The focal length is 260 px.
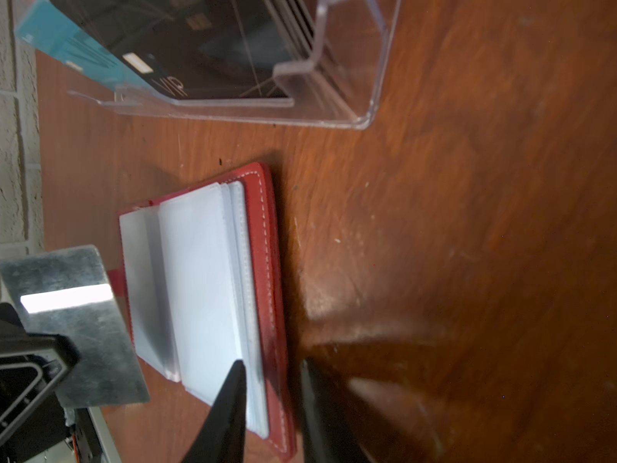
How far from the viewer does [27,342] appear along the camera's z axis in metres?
0.112

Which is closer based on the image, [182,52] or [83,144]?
[182,52]

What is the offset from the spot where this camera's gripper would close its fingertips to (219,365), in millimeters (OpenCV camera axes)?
(-26, 8, 19)

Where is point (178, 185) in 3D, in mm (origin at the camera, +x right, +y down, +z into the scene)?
(-74, -24, 138)

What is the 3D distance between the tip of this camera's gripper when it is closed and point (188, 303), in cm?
5.8

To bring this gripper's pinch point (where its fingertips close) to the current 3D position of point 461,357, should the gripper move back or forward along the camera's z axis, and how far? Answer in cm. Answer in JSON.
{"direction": "back", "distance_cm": 2.3}

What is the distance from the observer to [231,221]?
0.102 m

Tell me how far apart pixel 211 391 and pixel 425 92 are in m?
0.137

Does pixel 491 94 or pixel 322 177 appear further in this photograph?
pixel 322 177

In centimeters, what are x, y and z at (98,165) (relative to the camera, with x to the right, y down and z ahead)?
(-19.0, -5.6, 21.0)

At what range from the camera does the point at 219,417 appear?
66 mm

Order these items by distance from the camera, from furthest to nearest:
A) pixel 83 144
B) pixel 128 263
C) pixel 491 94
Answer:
1. pixel 83 144
2. pixel 128 263
3. pixel 491 94

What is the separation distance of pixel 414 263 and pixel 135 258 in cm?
16.7

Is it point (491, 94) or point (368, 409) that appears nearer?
point (491, 94)

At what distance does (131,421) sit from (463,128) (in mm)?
307

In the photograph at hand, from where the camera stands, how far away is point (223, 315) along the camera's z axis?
0.358 ft

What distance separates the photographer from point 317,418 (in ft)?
0.236

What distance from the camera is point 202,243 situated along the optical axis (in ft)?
0.372

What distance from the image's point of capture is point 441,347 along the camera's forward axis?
0.241 ft

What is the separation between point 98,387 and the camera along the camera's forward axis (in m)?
0.128

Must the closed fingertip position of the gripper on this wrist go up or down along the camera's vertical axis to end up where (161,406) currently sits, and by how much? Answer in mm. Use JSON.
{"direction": "down", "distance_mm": 69}

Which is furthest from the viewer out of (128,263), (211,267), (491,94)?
(128,263)

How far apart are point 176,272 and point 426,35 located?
0.442ft

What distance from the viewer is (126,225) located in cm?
16.5

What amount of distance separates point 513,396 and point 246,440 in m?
0.112

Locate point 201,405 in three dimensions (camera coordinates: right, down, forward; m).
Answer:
(-0.063, 0.094, 0.145)
